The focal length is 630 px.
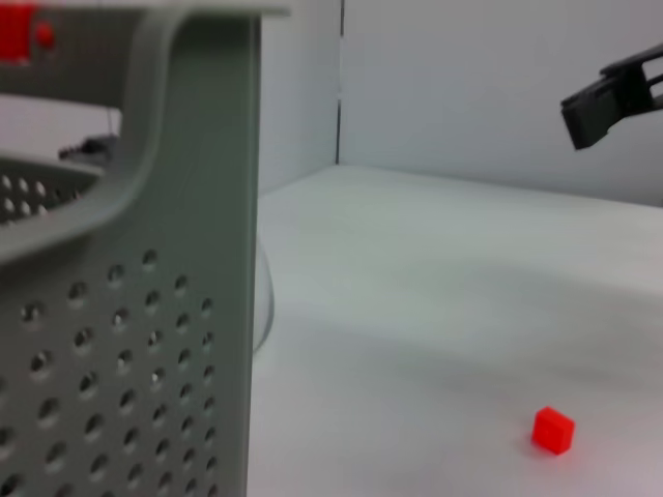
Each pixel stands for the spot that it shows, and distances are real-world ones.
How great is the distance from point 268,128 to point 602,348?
417 mm

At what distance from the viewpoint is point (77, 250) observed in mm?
120

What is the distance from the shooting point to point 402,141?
31.67 inches

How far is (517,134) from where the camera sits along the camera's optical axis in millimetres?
747

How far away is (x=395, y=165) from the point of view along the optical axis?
819 mm

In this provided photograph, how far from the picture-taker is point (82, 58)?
0.773ft

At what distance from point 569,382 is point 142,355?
0.283m

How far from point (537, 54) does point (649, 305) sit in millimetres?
366

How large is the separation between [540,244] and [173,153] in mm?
484

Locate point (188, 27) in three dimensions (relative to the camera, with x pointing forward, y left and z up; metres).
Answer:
(0.129, 0.028, 0.046)

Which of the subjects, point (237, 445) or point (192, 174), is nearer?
point (192, 174)

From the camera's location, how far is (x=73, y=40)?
0.236m

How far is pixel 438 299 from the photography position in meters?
0.455

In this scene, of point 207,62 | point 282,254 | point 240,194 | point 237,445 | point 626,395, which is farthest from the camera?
point 282,254

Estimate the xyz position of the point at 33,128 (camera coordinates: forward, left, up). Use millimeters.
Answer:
(441, 202, 86)

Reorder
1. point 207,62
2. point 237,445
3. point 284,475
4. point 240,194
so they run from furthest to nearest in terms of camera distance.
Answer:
point 284,475 > point 237,445 > point 240,194 > point 207,62

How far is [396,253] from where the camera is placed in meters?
0.539

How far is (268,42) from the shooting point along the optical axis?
2.138ft

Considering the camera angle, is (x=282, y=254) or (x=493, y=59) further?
(x=493, y=59)

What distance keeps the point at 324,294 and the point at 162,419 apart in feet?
0.996

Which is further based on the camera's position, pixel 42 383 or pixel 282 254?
pixel 282 254

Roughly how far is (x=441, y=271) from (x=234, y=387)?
0.339 meters

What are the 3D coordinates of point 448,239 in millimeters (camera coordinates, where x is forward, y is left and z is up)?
(576, -112, 12)
